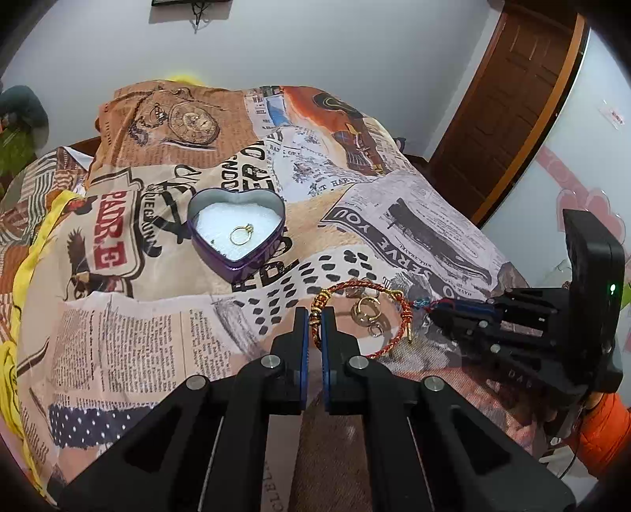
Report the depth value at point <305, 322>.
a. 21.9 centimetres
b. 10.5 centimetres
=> b
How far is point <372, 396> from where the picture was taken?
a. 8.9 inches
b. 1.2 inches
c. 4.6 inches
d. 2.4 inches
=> d
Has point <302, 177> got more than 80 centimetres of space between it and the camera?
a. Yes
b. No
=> b
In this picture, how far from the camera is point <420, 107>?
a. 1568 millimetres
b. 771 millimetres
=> a
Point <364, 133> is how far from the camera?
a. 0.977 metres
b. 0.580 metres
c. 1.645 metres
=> b
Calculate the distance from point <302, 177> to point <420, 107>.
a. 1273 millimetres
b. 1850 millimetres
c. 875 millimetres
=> b
